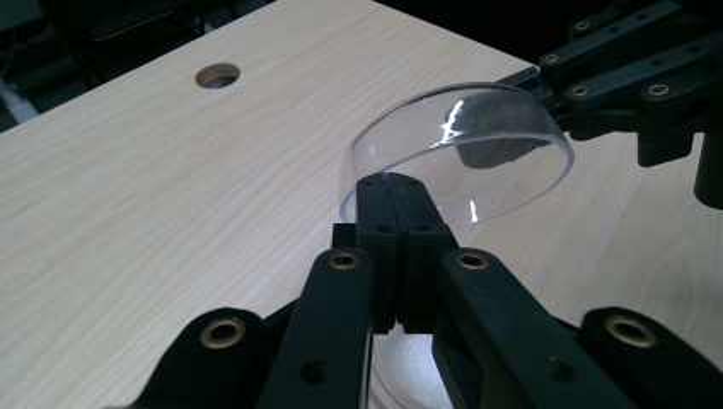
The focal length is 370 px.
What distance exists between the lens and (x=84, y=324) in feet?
0.809

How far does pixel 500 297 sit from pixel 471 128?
0.061m

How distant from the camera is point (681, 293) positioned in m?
0.260

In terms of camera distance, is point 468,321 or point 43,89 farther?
point 43,89

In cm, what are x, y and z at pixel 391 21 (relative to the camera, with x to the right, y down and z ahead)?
(3.9, -24.2, 48.6)

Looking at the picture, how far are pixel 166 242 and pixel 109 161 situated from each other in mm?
118

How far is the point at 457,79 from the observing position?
41.1cm

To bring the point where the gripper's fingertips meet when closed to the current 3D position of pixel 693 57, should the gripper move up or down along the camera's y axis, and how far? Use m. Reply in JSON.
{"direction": "up", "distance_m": 0.065}

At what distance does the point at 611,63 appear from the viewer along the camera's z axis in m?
0.172

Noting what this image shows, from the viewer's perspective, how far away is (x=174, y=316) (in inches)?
9.85

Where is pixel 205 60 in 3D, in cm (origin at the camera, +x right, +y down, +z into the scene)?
(-18.4, -17.0, 43.4)

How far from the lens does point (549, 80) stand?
178 millimetres

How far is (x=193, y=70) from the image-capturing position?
421 mm

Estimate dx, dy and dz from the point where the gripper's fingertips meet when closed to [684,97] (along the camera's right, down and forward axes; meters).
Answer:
(0.113, -0.048, 0.026)

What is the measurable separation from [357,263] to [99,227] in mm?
302

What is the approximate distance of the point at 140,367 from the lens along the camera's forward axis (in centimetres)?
23.1

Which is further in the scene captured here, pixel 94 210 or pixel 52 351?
pixel 94 210

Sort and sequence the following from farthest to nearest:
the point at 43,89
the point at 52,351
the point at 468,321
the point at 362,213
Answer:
the point at 43,89, the point at 52,351, the point at 362,213, the point at 468,321

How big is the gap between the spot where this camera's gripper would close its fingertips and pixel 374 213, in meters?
0.024

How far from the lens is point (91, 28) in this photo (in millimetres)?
890

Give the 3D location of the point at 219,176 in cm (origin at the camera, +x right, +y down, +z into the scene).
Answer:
(-12.5, -2.5, 32.5)

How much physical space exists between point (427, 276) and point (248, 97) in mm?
360

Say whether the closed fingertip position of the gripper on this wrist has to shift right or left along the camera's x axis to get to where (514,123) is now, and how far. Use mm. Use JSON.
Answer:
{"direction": "right", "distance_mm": 37}

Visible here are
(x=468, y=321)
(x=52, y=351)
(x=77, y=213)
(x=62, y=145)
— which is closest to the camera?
(x=468, y=321)

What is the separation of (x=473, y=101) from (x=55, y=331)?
29.5 centimetres

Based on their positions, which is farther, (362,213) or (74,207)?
(74,207)

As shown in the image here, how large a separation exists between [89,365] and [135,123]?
0.234 metres
